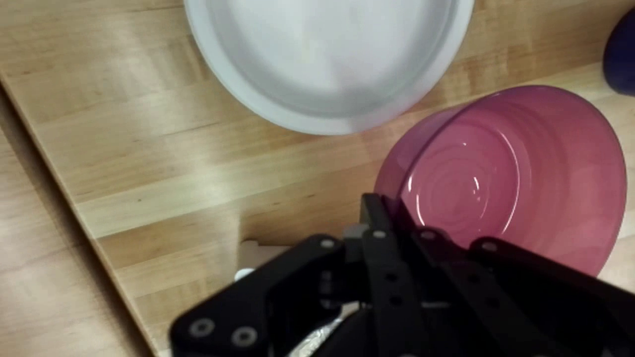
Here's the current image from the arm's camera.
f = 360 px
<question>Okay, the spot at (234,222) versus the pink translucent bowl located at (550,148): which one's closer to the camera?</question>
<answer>I'd say the pink translucent bowl located at (550,148).</answer>
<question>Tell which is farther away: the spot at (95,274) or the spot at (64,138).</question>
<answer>The spot at (95,274) is farther.</answer>
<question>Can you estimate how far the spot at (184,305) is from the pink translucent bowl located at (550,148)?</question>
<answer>262 mm or so.</answer>
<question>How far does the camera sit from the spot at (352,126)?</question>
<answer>Its depth is about 220 mm.</answer>
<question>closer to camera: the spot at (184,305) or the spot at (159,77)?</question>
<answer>The spot at (159,77) is nearer.</answer>
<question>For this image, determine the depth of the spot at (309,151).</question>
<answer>Depth: 243 mm.</answer>
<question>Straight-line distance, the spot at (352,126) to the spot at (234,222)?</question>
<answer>About 105 mm.</answer>
